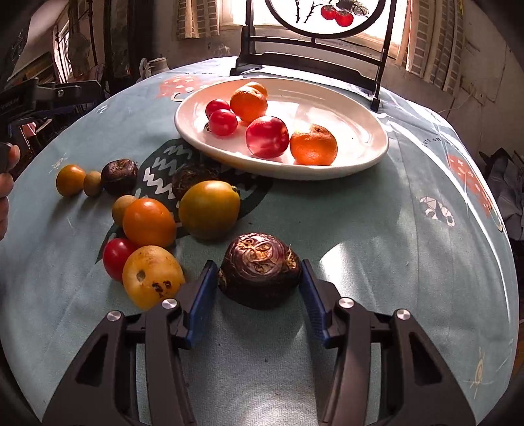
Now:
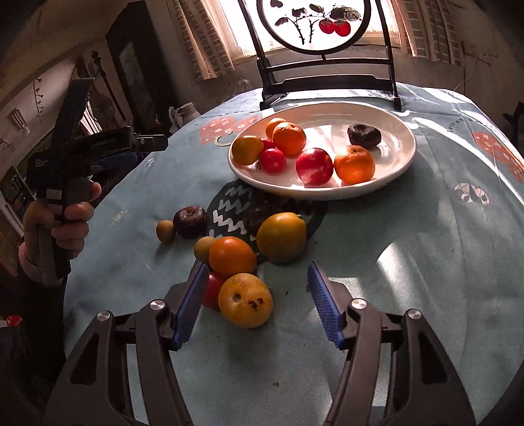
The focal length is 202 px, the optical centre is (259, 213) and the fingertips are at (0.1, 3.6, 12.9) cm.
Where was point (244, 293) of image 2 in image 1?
[149, 272]
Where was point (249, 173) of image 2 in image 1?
[194, 132]
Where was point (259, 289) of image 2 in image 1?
[168, 270]
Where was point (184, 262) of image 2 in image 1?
[102, 222]
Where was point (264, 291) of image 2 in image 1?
[175, 272]
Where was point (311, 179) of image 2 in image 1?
[260, 150]
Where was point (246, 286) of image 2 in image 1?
[153, 263]
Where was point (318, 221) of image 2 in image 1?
[257, 198]
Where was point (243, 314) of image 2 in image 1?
[146, 298]
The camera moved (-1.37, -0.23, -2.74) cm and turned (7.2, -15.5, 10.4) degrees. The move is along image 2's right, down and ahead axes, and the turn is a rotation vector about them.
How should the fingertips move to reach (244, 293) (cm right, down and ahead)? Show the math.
In image 1: (149, 272)
Lens distortion: too large to triangulate
Depth ≈ 12.2 cm
Right of the camera ≈ -1.0 cm
Down from the camera ≈ 5.1 cm
From the fingertips = (right, down, depth) − fingertips = (-1.0, 5.1, 12.2) − (0.1, 3.6, 12.9) = (-1.1, 1.5, -0.7) cm
Between the fingers? maybe
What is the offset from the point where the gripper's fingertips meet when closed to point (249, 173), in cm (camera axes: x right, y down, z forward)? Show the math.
In image 1: (194, 132)
Lens distortion: small
With the camera's turn undone = (194, 132) rotated by (-7.2, 15.5, -10.4) degrees = (242, 171)
Shift in x = 242 − 249 = -7 px, too small to triangulate
Depth ≈ 24.9 cm
Right of the camera = (x − centre x) × depth / focal length = (249 − 259) × 24.9 / 202 = -1.2 cm
Down from the camera = (y − centre y) × depth / focal length = (173 − 213) × 24.9 / 202 = -4.9 cm
From the fingertips = (right, down, depth) − fingertips = (-1.2, -4.9, 24.9) − (0.1, 3.6, 12.9) = (-1.3, -8.5, 12.0) cm
Between the fingers? no
